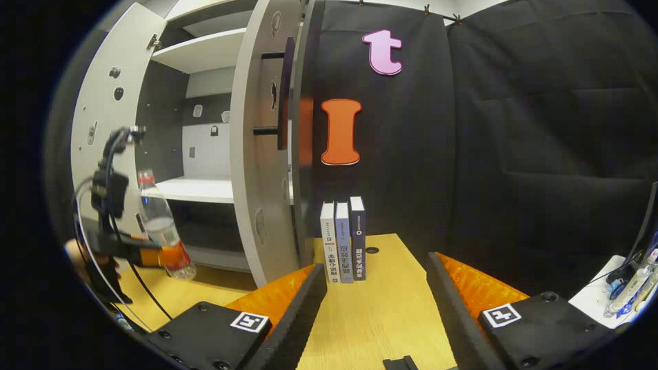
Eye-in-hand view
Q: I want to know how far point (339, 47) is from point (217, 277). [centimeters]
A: about 110.3 cm
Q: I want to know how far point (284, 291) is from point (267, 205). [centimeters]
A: about 16.8 cm
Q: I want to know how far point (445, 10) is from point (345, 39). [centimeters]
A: about 65.6 cm
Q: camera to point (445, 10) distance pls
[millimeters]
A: about 698 mm
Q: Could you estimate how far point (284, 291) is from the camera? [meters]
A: about 0.112 m
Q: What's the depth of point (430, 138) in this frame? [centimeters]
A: about 84.2 cm
